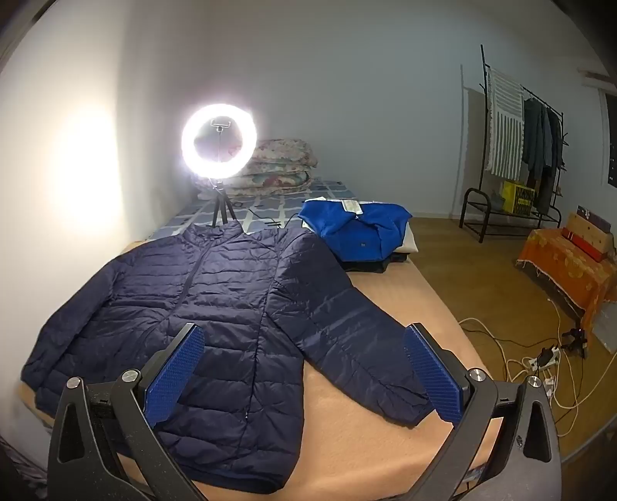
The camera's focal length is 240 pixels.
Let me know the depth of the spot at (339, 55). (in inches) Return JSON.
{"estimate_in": 48.7}
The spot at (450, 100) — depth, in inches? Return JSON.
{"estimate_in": 53.7}
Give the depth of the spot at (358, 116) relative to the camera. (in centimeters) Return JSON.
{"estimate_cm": 147.1}
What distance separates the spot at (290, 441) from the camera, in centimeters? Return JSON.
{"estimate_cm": 21.3}
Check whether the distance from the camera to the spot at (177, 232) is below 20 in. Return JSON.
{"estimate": false}
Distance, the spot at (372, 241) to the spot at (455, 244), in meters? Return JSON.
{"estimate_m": 1.181}
